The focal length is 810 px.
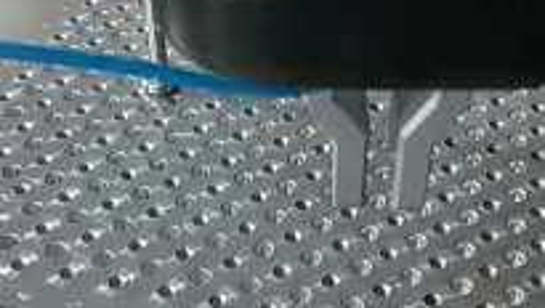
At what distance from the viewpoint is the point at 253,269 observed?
320 mm

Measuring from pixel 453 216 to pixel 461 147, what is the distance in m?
0.048

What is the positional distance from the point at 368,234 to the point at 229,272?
61 millimetres

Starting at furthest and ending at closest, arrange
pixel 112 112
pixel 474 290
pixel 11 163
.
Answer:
1. pixel 112 112
2. pixel 11 163
3. pixel 474 290

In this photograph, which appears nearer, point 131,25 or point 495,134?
point 495,134

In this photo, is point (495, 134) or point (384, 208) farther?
point (495, 134)

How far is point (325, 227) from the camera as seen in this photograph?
341 millimetres

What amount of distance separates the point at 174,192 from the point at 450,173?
0.406ft

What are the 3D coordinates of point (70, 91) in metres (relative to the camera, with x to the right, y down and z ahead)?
(-0.101, -0.032, 0.413)

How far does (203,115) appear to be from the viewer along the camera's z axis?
39.7 centimetres

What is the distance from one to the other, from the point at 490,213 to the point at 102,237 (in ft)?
0.535

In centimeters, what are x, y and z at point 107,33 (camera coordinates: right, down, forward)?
(-9.2, -6.8, 45.7)

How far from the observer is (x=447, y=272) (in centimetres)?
31.8

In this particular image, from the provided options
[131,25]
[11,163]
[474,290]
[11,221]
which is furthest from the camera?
[131,25]

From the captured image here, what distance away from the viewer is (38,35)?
0.452 meters

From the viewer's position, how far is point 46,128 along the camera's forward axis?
0.389m

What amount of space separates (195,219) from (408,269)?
9.1 centimetres

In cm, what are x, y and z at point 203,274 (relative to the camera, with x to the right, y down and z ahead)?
(-2.7, 4.7, 31.8)

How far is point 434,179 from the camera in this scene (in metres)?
0.360

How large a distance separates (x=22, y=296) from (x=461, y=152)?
0.656 ft

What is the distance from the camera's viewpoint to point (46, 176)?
36.2cm

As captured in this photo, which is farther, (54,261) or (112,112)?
(112,112)

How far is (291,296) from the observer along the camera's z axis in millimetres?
310
